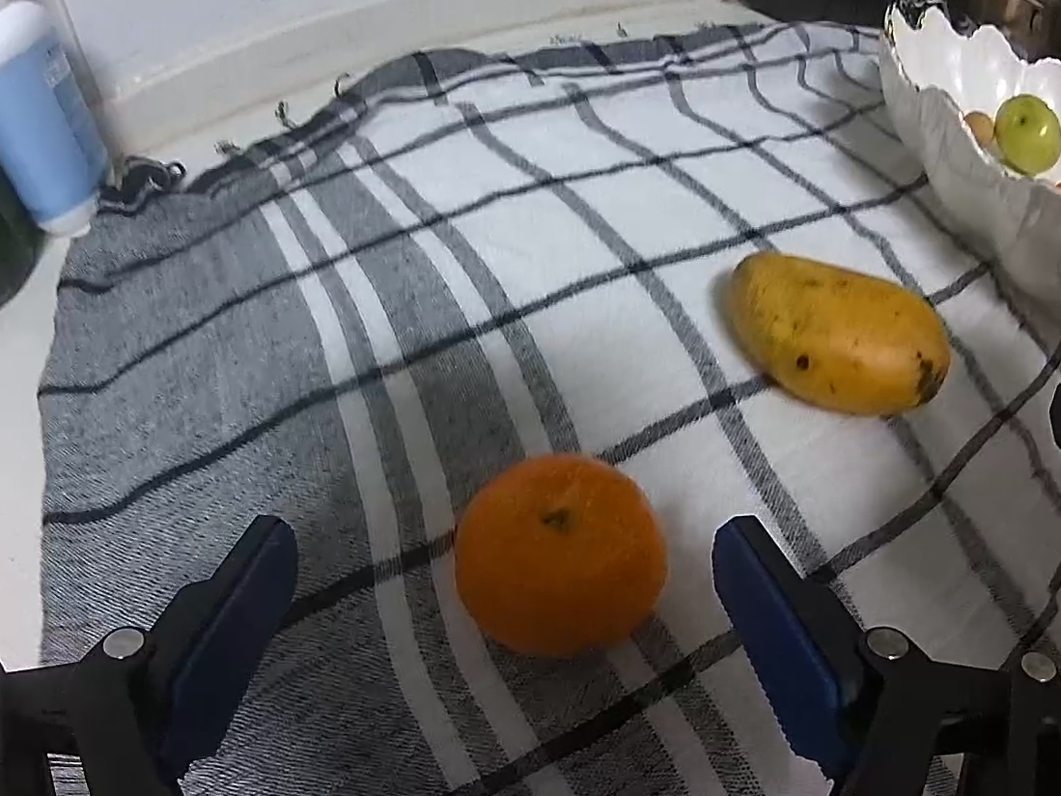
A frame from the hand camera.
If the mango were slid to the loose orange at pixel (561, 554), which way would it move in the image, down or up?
down

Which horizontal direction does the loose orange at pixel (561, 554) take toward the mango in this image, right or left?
right

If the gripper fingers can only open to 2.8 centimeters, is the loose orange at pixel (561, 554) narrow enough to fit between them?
Nope

